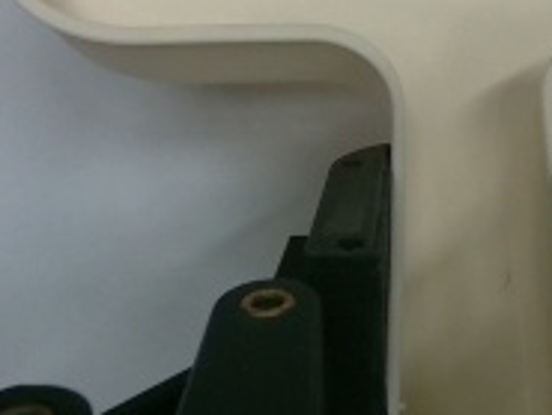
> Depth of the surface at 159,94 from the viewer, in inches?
6.9in.
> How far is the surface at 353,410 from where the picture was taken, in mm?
Estimated at 76mm.
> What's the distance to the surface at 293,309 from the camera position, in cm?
That's 7.0cm.
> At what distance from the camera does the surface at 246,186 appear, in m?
Close to 0.164m.
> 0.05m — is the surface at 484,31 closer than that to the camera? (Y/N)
N
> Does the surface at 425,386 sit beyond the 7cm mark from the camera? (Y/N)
Y
